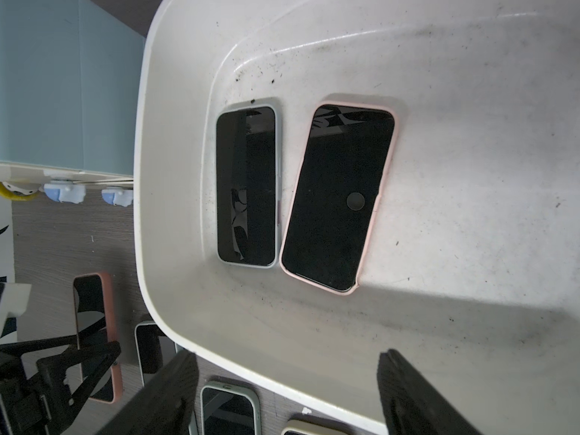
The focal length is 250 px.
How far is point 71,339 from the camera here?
1.055ft

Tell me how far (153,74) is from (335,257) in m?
0.207

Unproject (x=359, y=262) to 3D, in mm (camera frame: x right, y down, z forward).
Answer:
(58, 36, 210)

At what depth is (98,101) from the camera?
210 mm

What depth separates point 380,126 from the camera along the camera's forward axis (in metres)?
0.200

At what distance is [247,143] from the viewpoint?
250mm

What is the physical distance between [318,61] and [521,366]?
27.3 cm

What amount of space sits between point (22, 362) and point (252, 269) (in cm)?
24.8

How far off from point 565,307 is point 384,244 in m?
0.122

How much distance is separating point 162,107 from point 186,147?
0.129 feet

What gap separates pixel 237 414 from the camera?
0.290m

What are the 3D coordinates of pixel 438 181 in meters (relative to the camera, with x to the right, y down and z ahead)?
(0.115, -0.026, 0.192)

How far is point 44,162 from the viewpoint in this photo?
0.588 feet

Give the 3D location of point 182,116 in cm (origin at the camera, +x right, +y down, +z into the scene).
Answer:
(-10.1, -9.0, 24.1)

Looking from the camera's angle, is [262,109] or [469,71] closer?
[469,71]

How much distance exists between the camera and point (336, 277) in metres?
0.219

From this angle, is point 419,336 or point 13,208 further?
point 13,208

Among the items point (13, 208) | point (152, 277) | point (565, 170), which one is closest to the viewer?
point (565, 170)

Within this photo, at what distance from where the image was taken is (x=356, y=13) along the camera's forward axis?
0.654ft

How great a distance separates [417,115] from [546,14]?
93 mm

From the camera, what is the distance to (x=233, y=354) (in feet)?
0.656

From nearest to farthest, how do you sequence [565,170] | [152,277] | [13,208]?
[565,170] → [152,277] → [13,208]
